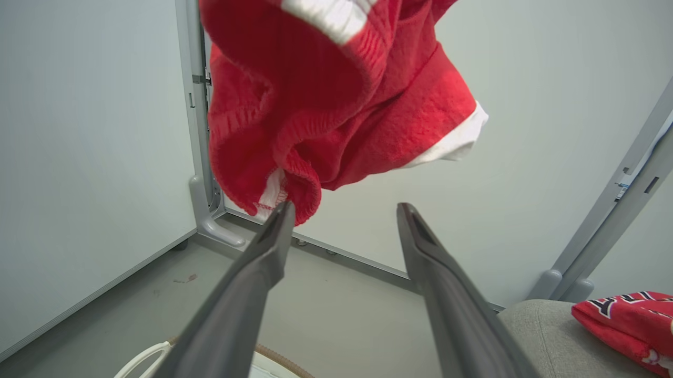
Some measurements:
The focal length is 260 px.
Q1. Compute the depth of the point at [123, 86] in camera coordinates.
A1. 47.9 cm

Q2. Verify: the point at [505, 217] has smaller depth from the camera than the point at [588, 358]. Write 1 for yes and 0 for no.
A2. 0

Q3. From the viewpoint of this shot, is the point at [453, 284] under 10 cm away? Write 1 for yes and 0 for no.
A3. 1

